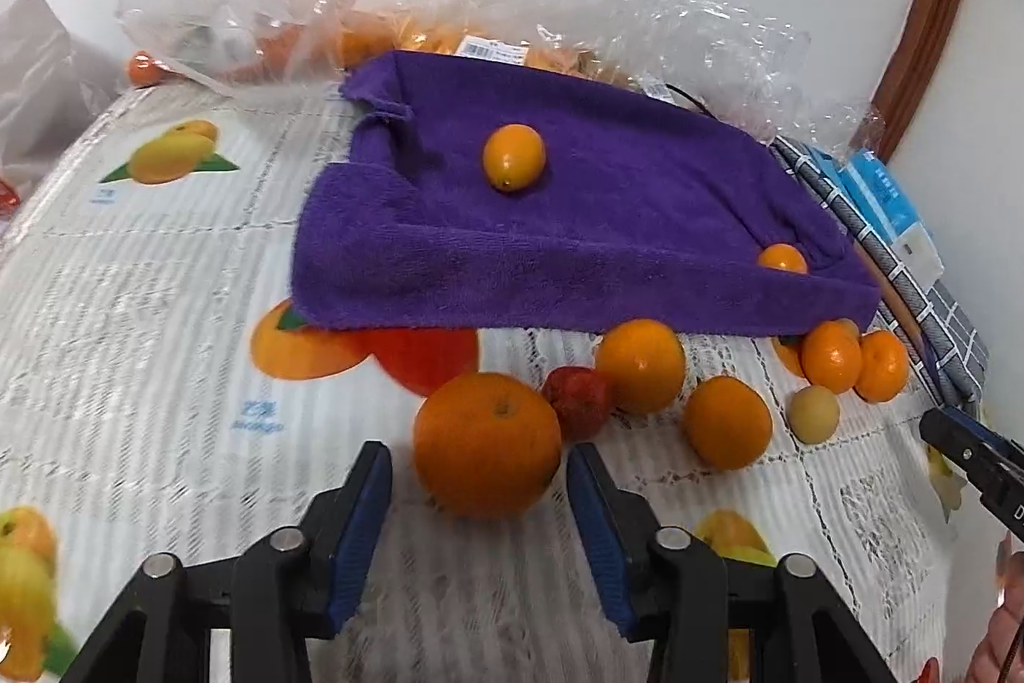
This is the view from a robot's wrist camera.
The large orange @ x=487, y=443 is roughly 3.8cm across.
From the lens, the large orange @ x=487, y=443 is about 10.7cm away.
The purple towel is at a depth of 25.0cm.
